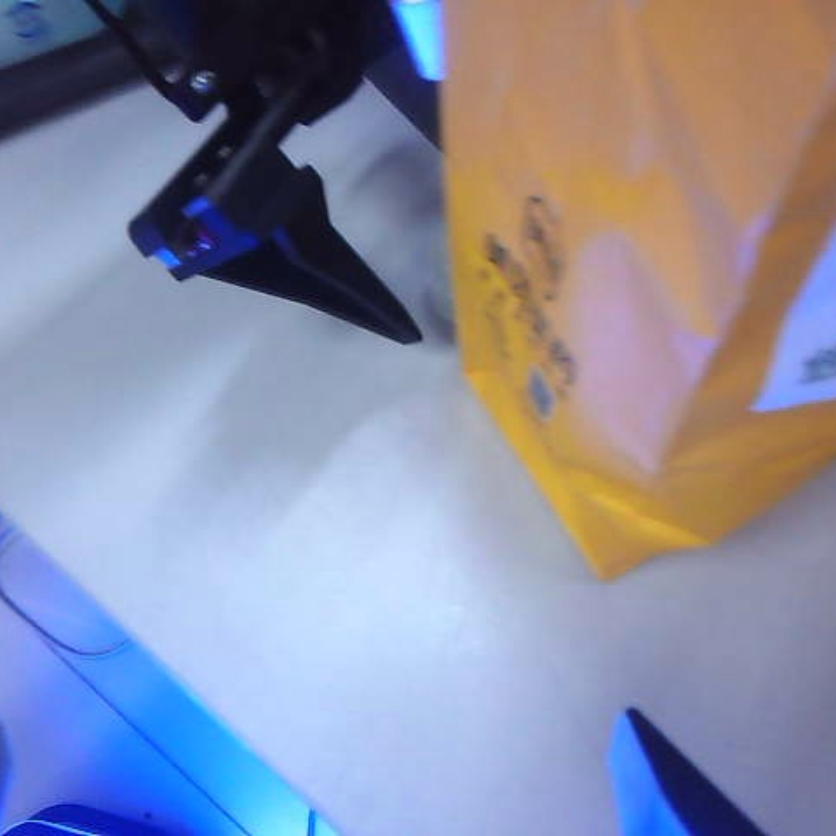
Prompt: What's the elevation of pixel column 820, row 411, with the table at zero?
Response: Roughly 0.106 metres

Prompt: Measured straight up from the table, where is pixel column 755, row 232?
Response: Roughly 0.169 metres

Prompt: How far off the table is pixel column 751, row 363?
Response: Roughly 0.133 metres

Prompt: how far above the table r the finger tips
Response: Roughly 0.158 metres

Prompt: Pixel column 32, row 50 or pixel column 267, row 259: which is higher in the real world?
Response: Pixel column 267, row 259

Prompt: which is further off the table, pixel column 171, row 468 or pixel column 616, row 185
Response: Pixel column 616, row 185

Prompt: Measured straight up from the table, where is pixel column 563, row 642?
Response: Roughly 0.000 metres

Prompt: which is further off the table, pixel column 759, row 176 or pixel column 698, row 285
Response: Pixel column 759, row 176

